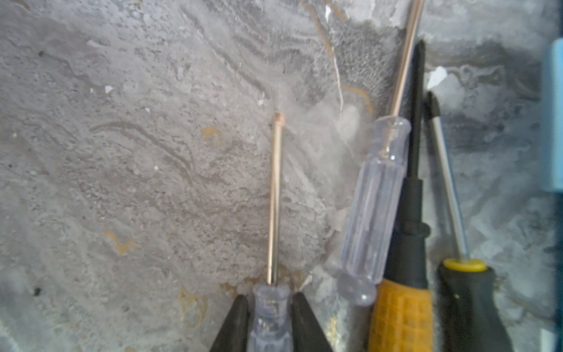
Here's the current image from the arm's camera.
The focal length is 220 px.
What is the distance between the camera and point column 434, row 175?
110 mm
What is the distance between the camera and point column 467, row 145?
112 mm
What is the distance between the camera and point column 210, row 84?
103 mm
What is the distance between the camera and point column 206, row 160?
100 mm
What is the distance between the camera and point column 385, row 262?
96 mm
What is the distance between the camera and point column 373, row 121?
109 mm
